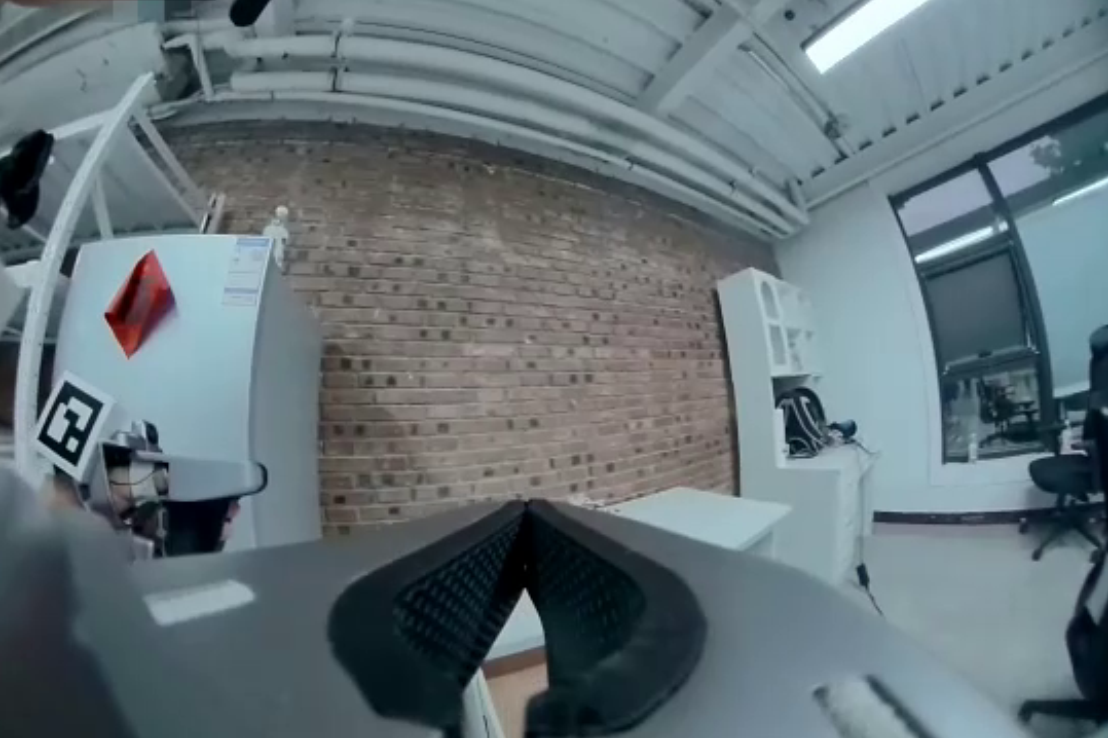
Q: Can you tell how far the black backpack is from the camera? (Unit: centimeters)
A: Measured from the camera, the black backpack is 144.9 cm away.
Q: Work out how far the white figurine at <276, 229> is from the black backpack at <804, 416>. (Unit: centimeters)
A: The real-world distance between the white figurine at <276, 229> and the black backpack at <804, 416> is approximately 250.5 cm.
